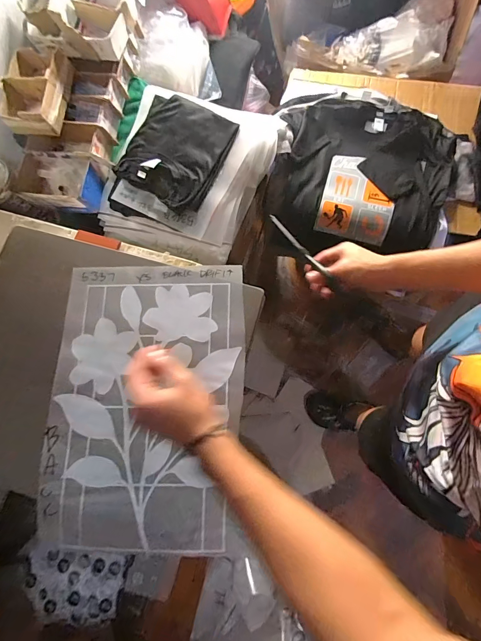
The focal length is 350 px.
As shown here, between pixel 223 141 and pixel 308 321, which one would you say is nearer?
pixel 223 141

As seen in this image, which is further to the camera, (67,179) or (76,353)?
(67,179)

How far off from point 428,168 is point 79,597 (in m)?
1.278

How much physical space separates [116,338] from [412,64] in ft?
3.939

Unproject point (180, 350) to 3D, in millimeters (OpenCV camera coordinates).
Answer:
(-90, 44, 562)

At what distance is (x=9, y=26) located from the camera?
735 millimetres

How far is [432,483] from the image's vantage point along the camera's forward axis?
457mm

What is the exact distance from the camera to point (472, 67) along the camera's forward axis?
1.570m

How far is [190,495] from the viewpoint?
0.536 meters

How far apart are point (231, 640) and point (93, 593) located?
507 millimetres

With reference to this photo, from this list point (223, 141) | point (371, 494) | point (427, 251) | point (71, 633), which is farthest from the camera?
point (371, 494)

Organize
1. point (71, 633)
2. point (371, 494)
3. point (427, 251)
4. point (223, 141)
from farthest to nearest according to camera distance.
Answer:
point (371, 494)
point (71, 633)
point (223, 141)
point (427, 251)

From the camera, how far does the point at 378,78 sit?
3.196 ft

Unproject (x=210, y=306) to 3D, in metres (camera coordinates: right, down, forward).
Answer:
(-0.047, -0.025, 0.569)

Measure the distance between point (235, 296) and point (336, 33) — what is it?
1.296m

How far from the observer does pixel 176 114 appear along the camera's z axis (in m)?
0.744

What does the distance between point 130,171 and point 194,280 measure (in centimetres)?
35.3

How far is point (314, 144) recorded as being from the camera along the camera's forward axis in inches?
36.22

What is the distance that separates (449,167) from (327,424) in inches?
38.02

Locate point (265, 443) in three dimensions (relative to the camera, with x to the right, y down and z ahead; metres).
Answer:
(0.096, 0.438, 1.319)

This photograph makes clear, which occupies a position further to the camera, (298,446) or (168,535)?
(298,446)

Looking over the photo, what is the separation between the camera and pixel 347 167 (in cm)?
92.6

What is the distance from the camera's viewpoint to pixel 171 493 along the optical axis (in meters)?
0.535
